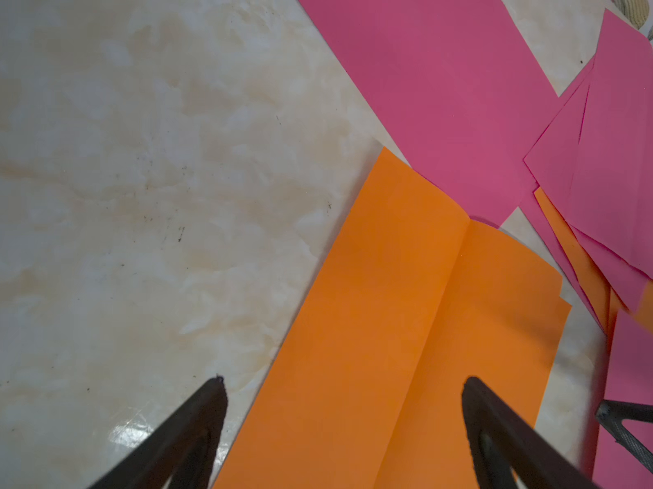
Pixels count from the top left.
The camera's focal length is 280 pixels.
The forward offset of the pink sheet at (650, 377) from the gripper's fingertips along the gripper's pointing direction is 15.0 centimetres.
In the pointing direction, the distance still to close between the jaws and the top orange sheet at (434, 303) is 11.2 centimetres.
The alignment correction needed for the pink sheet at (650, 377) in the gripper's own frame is 34.8 centimetres right and 18.4 centimetres down.
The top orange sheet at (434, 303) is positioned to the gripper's right.
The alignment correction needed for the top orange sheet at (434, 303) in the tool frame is 7.1 centimetres right and 5.4 centimetres down.
